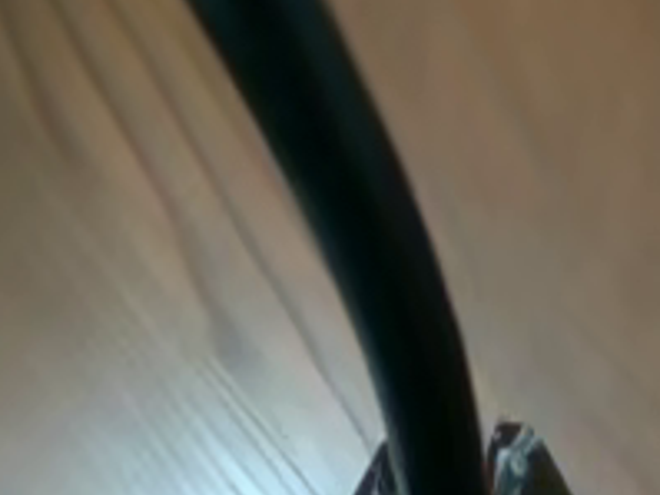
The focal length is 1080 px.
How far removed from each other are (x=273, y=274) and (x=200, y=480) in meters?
0.06

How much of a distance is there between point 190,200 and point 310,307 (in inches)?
1.80

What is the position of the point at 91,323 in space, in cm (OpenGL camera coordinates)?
(-6.5, -2.0, -30.7)

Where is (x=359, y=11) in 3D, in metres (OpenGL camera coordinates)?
(0.008, 0.063, -0.283)

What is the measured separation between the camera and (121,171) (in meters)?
0.31

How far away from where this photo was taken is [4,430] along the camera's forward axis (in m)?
0.31

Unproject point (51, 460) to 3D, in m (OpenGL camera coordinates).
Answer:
(-0.075, -0.057, -0.307)

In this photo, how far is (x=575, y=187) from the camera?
0.26 meters

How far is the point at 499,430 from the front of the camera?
251mm

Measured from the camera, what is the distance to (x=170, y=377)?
29.6 centimetres

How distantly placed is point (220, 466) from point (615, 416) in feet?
0.34

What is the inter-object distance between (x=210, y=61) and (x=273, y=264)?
0.06 meters

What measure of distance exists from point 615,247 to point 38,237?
16.3 centimetres

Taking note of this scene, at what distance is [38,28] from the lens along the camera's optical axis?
0.32m

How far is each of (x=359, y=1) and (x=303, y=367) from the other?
0.10 metres

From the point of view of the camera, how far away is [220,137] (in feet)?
0.97

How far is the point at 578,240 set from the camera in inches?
10.08

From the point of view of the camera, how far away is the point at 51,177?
31.6 centimetres
